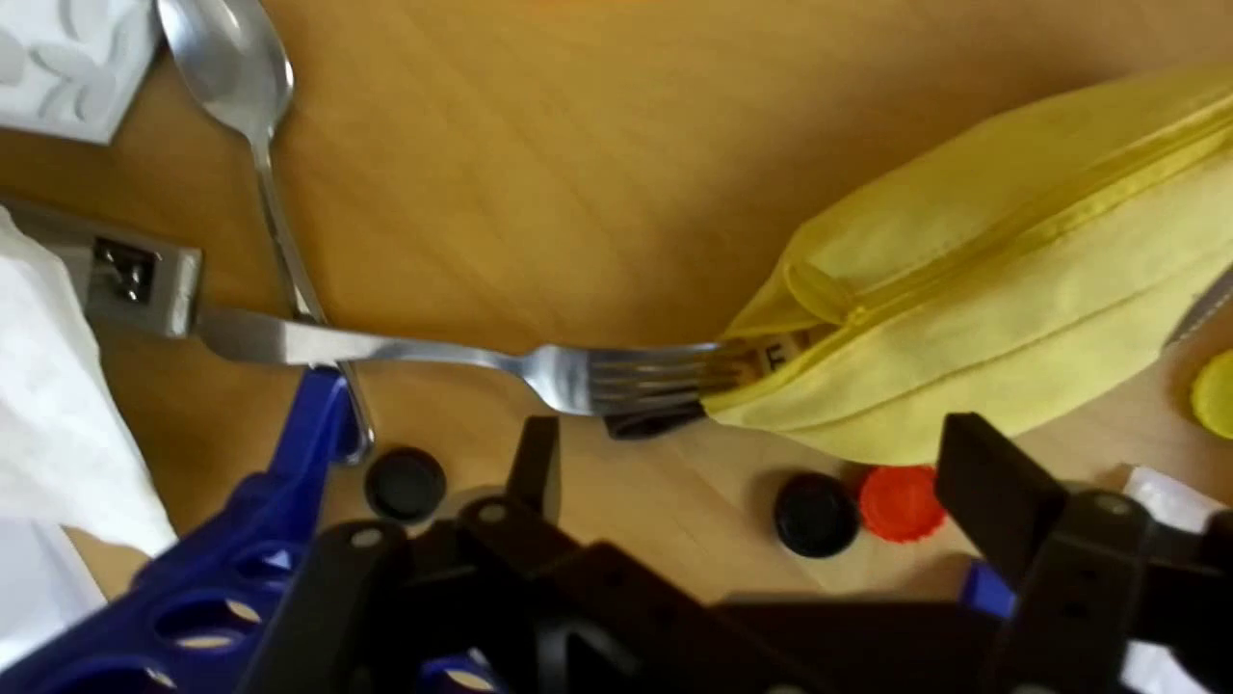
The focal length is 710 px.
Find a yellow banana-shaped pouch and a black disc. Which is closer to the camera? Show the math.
Yellow banana-shaped pouch: at (963, 289), depth ≈ 20.8 cm
Black disc: at (815, 516), depth ≈ 26.1 cm
Depths: 20.8 < 26.1
Closer to the camera: yellow banana-shaped pouch
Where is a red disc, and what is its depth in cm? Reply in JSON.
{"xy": [901, 502], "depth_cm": 25.6}
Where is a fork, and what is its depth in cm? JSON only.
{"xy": [568, 378], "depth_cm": 25.4}
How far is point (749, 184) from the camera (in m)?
0.253
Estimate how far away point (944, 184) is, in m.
0.216
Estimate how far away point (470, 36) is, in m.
0.258
